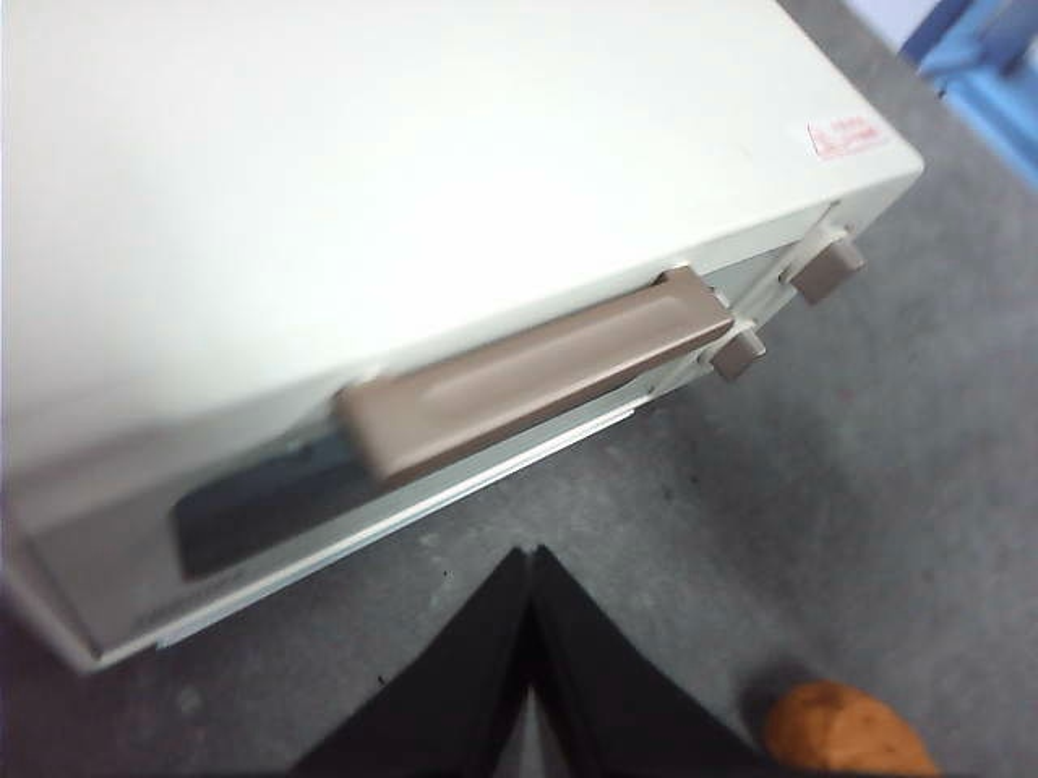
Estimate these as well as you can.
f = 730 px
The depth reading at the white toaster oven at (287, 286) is 188 millimeters.
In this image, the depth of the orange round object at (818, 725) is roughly 351 millimeters.
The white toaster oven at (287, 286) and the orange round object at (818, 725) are 317 millimeters apart.
